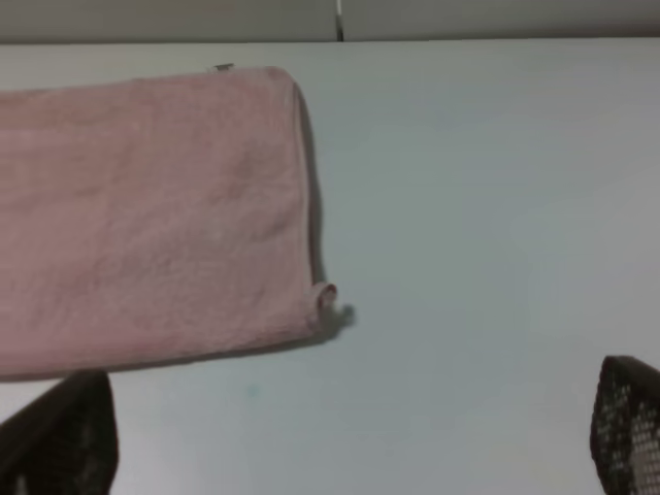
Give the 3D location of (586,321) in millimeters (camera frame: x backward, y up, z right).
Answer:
(-431, -49, 173)

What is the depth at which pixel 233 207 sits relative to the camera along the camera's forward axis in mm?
507

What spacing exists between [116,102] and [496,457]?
0.462 m

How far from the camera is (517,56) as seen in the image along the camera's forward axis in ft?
2.048

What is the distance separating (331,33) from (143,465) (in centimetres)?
45.6

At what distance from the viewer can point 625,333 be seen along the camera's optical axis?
0.422 m

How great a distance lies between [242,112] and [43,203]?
0.188 metres

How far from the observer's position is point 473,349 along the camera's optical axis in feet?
1.389

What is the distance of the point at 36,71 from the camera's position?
2.153ft

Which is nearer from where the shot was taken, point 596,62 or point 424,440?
point 424,440

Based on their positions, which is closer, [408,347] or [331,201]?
[408,347]

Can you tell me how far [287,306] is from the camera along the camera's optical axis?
0.437 metres

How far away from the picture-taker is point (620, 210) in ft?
1.609

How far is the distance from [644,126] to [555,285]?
199 mm

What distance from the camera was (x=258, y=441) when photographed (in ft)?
1.297

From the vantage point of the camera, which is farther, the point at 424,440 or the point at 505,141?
the point at 505,141

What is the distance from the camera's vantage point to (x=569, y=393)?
398 millimetres

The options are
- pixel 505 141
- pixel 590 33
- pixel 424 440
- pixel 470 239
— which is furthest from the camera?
pixel 590 33

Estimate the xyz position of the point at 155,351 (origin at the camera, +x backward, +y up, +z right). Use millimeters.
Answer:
(-432, -70, -121)

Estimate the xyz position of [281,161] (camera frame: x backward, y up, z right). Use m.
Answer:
(-0.537, 0.074, -0.044)

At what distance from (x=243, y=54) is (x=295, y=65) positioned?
2.33 inches

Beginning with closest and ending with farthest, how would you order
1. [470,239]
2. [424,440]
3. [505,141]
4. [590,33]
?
1. [424,440]
2. [470,239]
3. [505,141]
4. [590,33]

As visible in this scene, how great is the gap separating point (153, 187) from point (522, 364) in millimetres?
326
